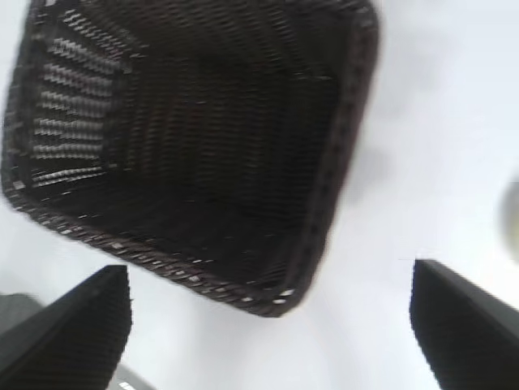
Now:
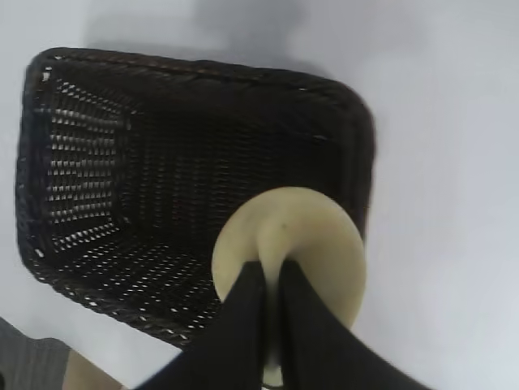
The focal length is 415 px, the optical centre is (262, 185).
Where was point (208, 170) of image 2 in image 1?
[204, 115]
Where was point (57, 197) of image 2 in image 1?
[46, 132]
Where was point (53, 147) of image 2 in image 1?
[47, 77]
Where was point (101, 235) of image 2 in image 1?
[87, 176]
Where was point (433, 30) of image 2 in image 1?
out of view
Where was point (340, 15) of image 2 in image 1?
out of view
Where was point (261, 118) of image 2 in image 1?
[262, 55]
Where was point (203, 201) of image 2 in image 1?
[196, 146]
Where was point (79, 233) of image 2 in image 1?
[65, 171]
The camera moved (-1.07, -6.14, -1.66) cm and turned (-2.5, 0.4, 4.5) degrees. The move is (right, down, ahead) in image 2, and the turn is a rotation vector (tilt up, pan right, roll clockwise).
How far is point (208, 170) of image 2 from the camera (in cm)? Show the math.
In image 1: (204, 115)
Lens distortion: small
Without the rotation = (204, 115) rotated by (2.5, -0.4, -4.5) degrees = (194, 101)
Parallax in y = 101 - 170 = -69 px
Pixels from centre = 101 - 185 = -84 px
Depth = (focal length * move down - pixels from centre * move ahead) / parallax = (415 * (-6.14) - (-84) * (-1.66)) / (-69) = (-2548.1 - 139.44) / (-69) = -2687.54 / (-69) = 38.9 cm
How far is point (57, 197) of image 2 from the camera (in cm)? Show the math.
In image 1: (46, 132)
Lens distortion: small
Without the rotation = (46, 132) rotated by (2.5, -0.4, -4.5) degrees = (37, 131)
Parallax in y = 131 - 197 = -66 px
Pixels from centre = 131 - 185 = -54 px
Depth = (focal length * move down - pixels from centre * move ahead) / parallax = (415 * (-6.14) - (-54) * (-1.66)) / (-66) = (-2548.1 - 89.64) / (-66) = -2637.74 / (-66) = 40.0 cm
